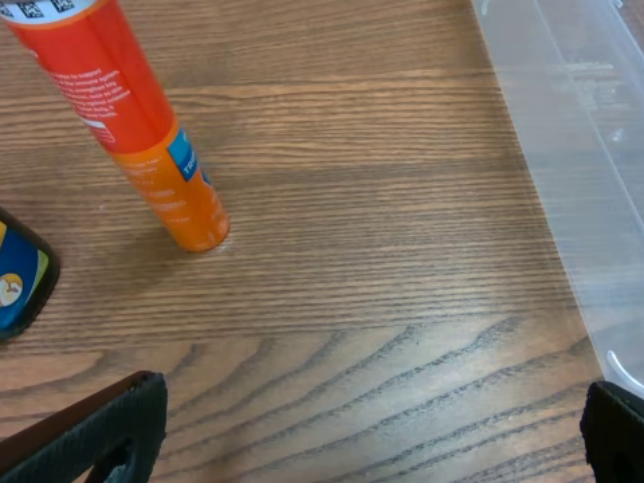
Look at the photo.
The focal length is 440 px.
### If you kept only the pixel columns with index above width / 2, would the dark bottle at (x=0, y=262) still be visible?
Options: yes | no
no

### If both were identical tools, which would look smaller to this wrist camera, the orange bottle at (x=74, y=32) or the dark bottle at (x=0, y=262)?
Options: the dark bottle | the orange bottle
the dark bottle

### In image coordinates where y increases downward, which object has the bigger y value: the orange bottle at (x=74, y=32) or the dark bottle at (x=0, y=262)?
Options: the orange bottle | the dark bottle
the dark bottle

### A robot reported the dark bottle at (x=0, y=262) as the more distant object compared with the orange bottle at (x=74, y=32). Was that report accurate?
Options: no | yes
yes

